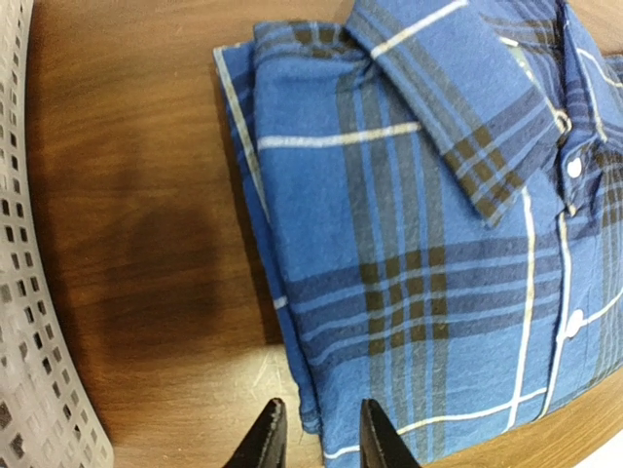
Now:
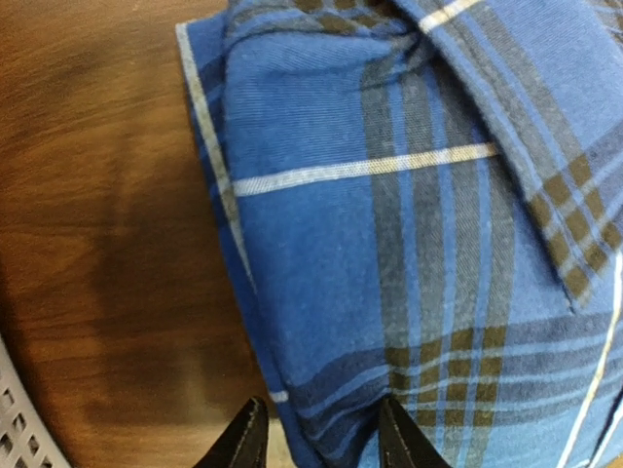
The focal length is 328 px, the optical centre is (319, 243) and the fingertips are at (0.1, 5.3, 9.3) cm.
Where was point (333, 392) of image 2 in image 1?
[320, 296]
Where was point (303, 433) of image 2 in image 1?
[296, 336]
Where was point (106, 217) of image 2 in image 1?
[152, 183]
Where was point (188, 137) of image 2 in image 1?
[217, 127]
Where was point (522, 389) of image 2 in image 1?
[466, 301]
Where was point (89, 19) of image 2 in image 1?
[139, 39]
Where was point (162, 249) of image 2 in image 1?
[195, 204]
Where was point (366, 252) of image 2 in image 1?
[341, 192]
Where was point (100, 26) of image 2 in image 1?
[149, 45]
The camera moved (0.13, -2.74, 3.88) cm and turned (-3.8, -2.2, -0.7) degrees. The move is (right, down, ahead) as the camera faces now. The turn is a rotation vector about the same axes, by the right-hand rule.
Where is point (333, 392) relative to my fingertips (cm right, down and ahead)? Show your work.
In image 1: (320, 296)
Lens distortion: too large to triangulate
Estimated depth ≈ 8.4 cm
Right of the camera ≈ 0.4 cm
Down from the camera ≈ 4.1 cm
Offset = (right, down, depth) − fingertips = (0.4, 4.1, 8.4) − (0.1, 5.3, 9.3) = (0.3, -1.2, -0.9) cm
Between the fingers? maybe
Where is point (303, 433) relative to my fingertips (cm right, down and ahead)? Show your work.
In image 1: (296, 336)
Lens distortion: too large to triangulate
Estimated depth ≈ 8.8 cm
Right of the camera ≈ -0.5 cm
Down from the camera ≈ 5.7 cm
Offset = (right, down, depth) − fingertips = (-0.5, 5.7, 8.8) − (0.1, 5.3, 9.3) = (-0.6, 0.4, -0.5) cm
Between the fingers? yes
